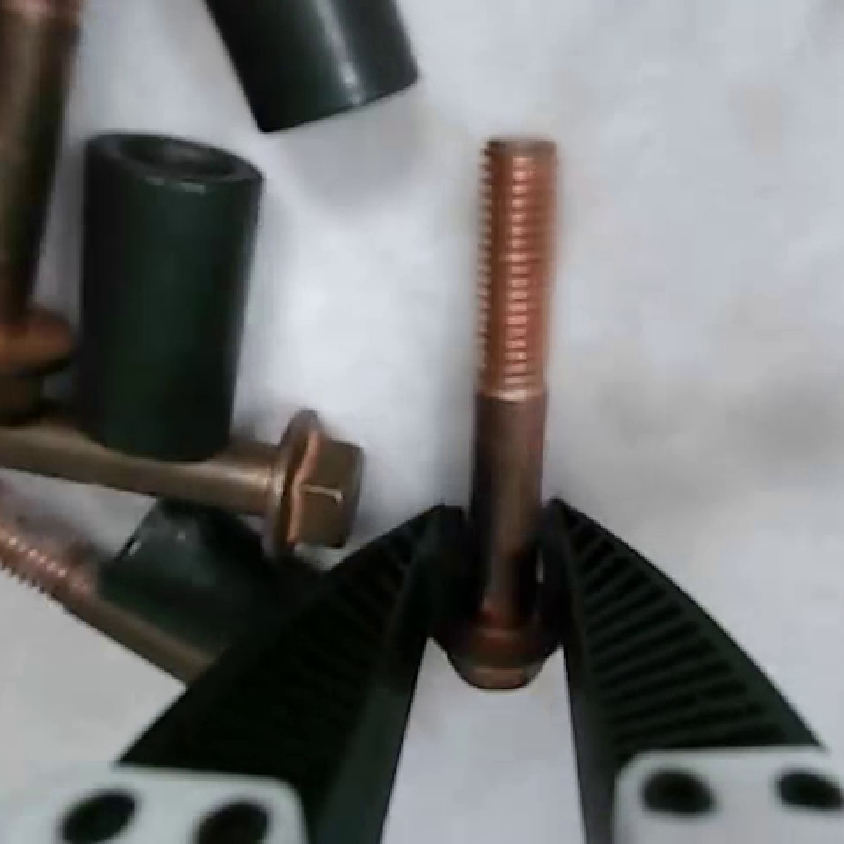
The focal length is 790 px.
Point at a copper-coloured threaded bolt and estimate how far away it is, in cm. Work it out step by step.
Location: (514, 299)
Edges: (497, 688), (512, 140)
Apparent span = √((512 − 497)² + (688 − 140)²) = 548 px
True span ≈ 8.0 cm
Depth = focal length × true span / apparent span = 790 × 8.0 / 548 = 11.5 cm
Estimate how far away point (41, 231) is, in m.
0.100
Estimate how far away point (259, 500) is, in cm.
11.2
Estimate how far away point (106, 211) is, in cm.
9.4
